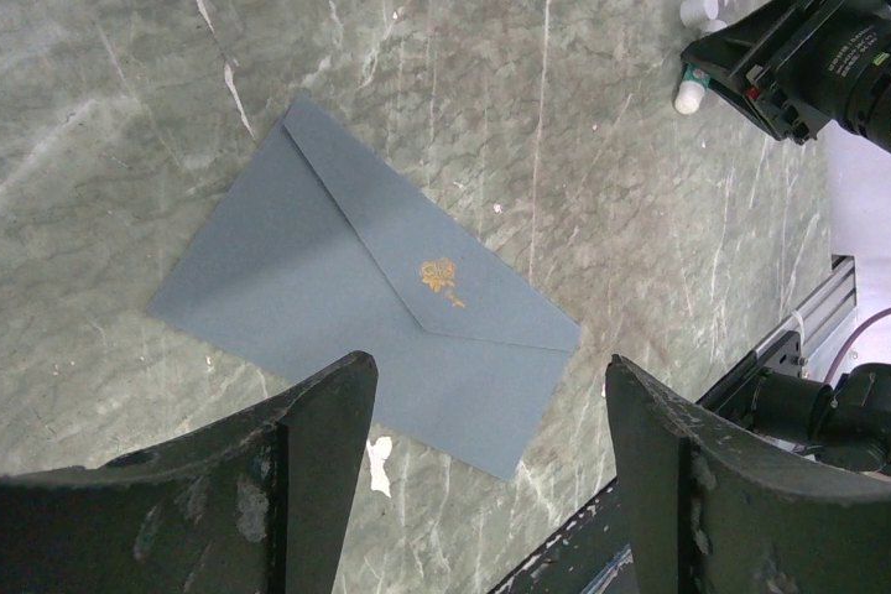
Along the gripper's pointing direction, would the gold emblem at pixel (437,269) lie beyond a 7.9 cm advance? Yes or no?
yes
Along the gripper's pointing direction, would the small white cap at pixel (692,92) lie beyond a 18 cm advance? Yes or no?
yes
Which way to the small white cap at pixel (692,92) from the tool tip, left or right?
My answer: right.
